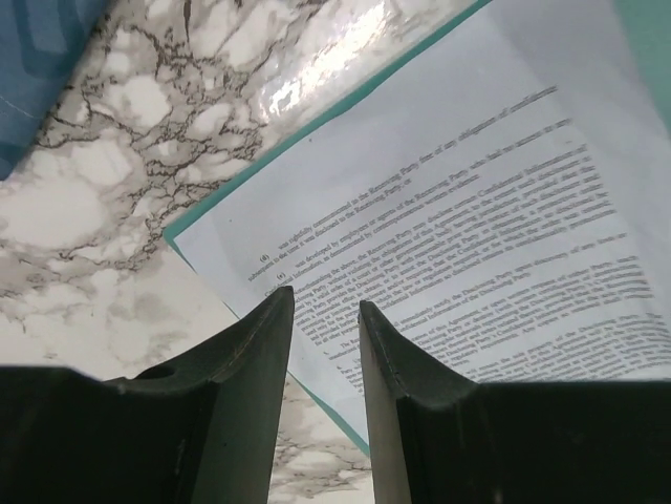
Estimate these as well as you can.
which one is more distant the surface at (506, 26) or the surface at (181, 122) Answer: surface at (181, 122)
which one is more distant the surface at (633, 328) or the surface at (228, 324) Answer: surface at (228, 324)
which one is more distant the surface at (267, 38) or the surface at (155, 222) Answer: surface at (155, 222)
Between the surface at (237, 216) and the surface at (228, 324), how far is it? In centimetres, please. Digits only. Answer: 7.5
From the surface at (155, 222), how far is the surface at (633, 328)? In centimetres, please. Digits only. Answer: 24.5
